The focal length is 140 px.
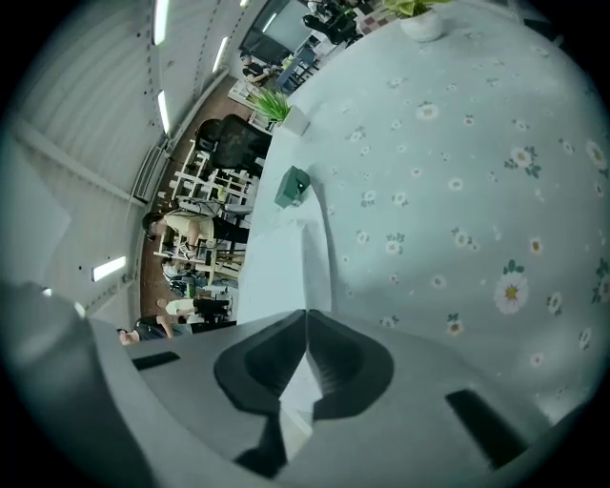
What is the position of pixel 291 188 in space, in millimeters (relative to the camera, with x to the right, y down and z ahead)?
(-20, -65, 170)

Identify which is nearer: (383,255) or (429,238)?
(429,238)

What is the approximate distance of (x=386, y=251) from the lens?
100mm

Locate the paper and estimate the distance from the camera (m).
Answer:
(276,273), 0.199 m

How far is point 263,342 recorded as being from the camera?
0.215 feet

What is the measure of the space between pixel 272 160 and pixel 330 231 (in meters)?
0.31

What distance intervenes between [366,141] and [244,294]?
0.36 meters

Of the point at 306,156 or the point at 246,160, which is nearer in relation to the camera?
the point at 306,156

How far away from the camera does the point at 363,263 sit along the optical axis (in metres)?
0.11

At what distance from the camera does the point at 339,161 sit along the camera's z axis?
0.16m

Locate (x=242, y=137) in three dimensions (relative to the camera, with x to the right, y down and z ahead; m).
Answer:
(-0.516, -0.821, 0.935)

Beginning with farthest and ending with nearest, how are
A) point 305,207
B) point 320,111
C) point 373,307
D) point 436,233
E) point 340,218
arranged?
point 320,111 > point 305,207 > point 340,218 > point 373,307 > point 436,233

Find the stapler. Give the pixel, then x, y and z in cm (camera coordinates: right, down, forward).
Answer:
[293,185], at (-1.8, -7.0, 17.2)

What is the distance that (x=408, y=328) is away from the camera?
75 millimetres

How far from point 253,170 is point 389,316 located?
1514 mm

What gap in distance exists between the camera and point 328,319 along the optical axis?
0.09 metres

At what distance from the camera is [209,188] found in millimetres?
3293

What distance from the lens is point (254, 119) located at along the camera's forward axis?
3.42 meters

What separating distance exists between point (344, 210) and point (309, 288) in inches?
3.46
